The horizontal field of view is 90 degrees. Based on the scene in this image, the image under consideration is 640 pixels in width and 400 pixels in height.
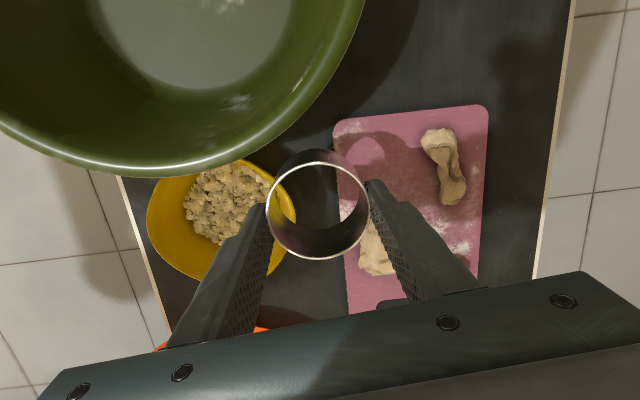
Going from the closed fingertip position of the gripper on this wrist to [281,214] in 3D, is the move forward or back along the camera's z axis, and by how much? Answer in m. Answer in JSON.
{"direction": "forward", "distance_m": 0.025}

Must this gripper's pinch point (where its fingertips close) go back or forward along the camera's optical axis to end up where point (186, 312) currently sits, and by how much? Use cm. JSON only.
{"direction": "back", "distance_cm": 9.8}

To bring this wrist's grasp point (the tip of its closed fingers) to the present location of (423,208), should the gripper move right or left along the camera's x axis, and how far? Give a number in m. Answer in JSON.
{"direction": "right", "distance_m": 0.101}

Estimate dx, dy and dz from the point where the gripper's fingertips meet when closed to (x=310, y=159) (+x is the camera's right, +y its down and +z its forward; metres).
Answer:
(-0.005, -0.030, -0.016)

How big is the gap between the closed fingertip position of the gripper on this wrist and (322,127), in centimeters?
10.8

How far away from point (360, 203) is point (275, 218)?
0.196 ft

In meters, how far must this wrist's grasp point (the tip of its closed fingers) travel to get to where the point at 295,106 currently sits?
0.066

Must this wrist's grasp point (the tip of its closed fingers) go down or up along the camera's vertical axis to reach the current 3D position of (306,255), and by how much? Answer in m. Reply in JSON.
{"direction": "down", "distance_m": 0.030}

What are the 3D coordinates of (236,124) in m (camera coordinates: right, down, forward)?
(-0.055, -0.049, 0.210)

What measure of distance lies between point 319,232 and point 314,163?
0.072 metres

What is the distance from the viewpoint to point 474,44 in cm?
27.0

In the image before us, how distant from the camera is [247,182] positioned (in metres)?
0.286

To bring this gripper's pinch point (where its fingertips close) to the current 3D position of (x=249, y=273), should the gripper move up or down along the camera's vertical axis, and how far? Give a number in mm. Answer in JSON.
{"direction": "down", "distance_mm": 26}

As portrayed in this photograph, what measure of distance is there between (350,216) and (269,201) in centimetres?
7.1

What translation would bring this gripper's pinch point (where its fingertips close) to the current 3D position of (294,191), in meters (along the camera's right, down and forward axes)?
(-0.024, -0.014, 0.101)

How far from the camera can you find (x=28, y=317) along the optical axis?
65.8cm

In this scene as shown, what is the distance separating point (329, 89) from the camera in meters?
0.279

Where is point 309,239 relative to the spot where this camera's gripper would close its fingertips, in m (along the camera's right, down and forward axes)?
(-0.007, 0.022, 0.019)

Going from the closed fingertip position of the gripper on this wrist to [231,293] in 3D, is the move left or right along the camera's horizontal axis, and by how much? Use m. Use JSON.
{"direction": "left", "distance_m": 0.031}

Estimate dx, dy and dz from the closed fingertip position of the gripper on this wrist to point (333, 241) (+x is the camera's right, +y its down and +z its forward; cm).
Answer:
(1.0, 2.3, 1.3)
